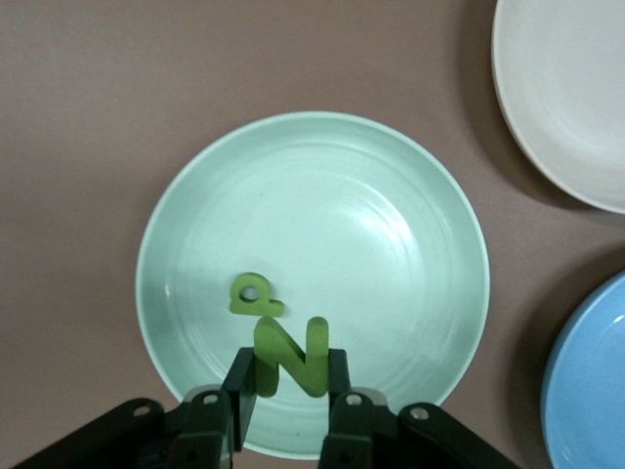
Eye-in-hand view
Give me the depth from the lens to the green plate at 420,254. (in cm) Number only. 23.0
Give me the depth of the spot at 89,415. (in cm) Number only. 23.4
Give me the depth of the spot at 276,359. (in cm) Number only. 14.5
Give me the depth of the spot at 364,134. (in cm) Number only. 21.1
